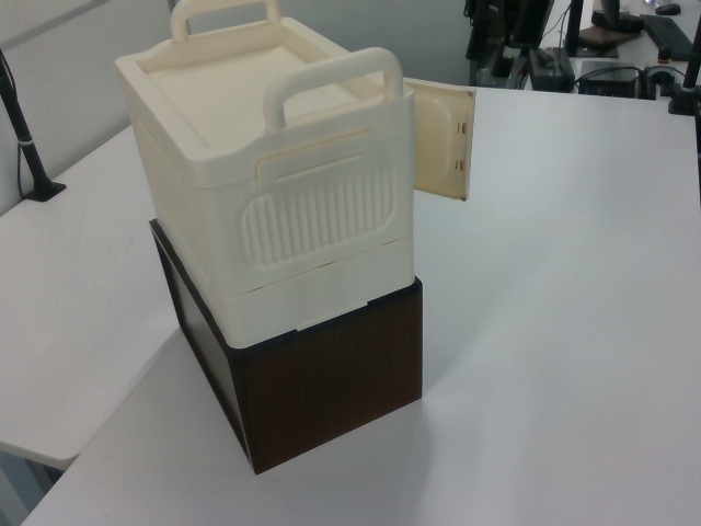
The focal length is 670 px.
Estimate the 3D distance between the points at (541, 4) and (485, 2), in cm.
9.0
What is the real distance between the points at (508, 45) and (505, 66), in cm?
2.4
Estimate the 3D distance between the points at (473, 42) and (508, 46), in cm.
8.1
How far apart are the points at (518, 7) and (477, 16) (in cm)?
7.0
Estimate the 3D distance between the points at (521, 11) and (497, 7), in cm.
5.4
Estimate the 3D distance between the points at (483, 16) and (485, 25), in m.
0.01
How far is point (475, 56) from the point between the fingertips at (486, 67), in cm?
3.4
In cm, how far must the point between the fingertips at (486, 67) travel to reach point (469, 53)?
3.6
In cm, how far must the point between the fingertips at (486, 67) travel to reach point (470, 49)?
3.7
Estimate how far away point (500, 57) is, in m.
0.78
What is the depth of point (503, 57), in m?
0.78
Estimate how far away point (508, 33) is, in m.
0.76
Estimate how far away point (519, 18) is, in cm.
73.8
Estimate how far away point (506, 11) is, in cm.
75.9
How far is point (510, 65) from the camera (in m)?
0.78
